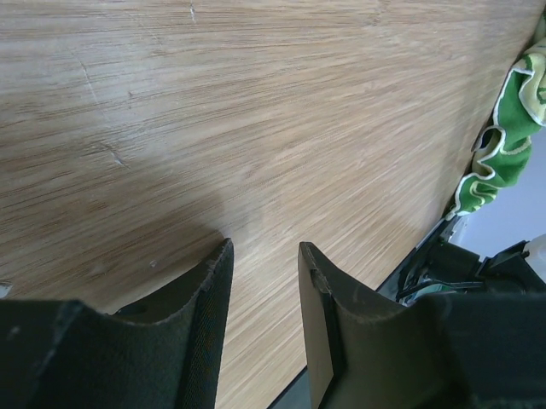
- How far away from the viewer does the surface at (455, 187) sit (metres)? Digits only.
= 0.509
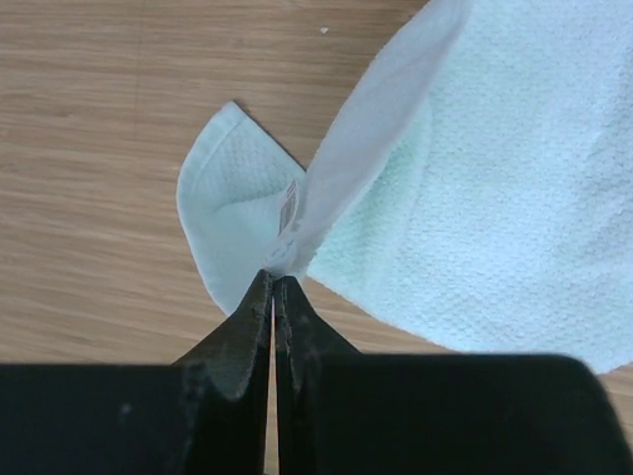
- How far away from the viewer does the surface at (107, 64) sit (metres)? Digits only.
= 0.283
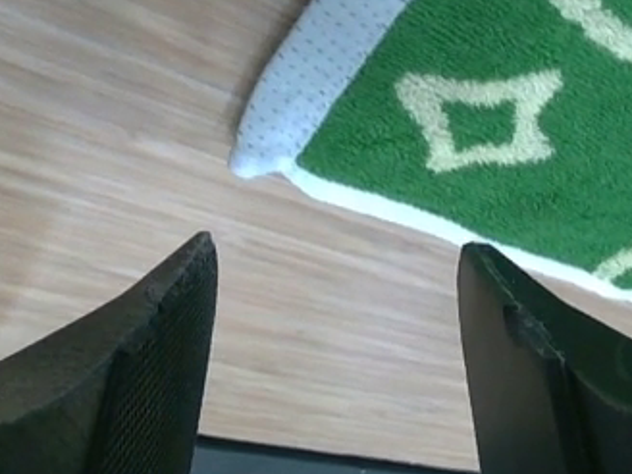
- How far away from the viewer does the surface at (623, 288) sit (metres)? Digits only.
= 0.233
